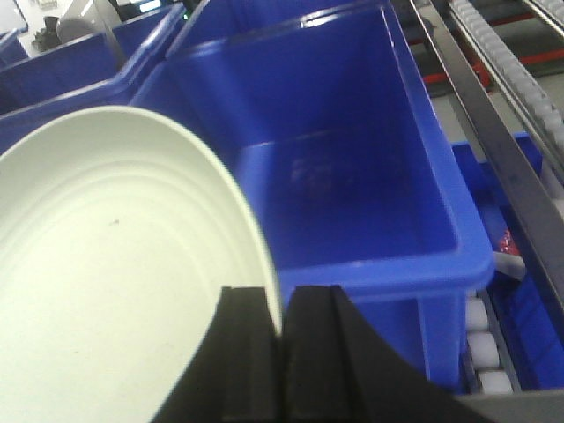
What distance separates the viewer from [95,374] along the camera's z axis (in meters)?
0.180

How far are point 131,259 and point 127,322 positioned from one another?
0.085ft

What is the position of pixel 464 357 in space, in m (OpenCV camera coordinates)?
(0.164, 0.144, 0.394)

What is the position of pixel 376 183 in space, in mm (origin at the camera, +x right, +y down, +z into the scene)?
(126, -17, 577)

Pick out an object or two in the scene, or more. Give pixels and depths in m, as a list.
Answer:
- round pale sage-green plate (115, 282): 0.187 m

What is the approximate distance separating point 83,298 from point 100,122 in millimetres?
77

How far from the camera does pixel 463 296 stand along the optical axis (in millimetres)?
284

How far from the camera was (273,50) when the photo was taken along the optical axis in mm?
635

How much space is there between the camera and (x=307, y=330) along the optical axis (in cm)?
9.4

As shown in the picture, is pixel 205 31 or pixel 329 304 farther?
pixel 205 31

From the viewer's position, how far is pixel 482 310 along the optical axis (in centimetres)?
41.7

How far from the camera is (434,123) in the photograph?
35.6 cm

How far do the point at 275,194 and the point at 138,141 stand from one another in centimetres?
44.6

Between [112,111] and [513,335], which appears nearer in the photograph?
[112,111]

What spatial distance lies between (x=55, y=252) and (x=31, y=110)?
0.485 meters

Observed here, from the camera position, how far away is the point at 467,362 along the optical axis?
38.9 cm

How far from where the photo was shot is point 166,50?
0.715 meters

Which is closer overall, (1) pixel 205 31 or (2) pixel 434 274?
(2) pixel 434 274
